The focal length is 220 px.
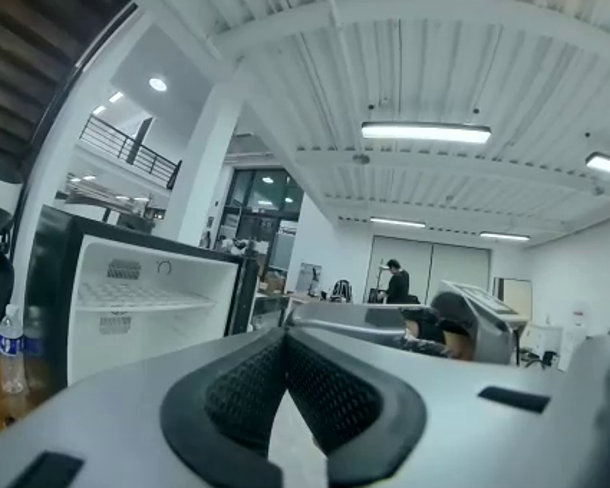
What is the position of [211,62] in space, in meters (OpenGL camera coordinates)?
(-0.708, 1.426, -1.276)

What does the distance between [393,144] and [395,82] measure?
967 millimetres

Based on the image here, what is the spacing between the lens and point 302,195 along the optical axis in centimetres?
473.2

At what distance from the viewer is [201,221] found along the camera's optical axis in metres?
1.461

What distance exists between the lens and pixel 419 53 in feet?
3.943

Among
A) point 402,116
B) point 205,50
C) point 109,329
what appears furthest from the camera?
point 402,116

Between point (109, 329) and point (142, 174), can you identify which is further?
point (142, 174)

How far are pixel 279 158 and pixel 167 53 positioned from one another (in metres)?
2.027

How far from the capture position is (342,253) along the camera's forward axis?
471.4 cm

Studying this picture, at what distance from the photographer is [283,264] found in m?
4.667

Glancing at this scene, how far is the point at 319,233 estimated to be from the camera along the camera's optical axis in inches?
187.81

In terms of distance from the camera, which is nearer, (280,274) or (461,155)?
(461,155)

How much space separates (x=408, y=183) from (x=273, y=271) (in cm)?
319.3

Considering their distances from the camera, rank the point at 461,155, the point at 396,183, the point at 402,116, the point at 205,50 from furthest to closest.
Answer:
1. the point at 396,183
2. the point at 461,155
3. the point at 402,116
4. the point at 205,50

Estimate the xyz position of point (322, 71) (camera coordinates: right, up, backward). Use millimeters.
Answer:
(179, 1499, -1566)

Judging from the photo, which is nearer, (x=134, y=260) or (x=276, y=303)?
(x=134, y=260)

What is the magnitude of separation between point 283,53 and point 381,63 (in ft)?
2.658

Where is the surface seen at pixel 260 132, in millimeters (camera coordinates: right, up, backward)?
(-494, 1272, -2250)

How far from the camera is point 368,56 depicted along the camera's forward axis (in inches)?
53.02

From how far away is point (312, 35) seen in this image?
4.007 feet

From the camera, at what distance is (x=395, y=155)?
8.538 feet

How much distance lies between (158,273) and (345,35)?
1886 mm

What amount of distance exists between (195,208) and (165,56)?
7.597ft
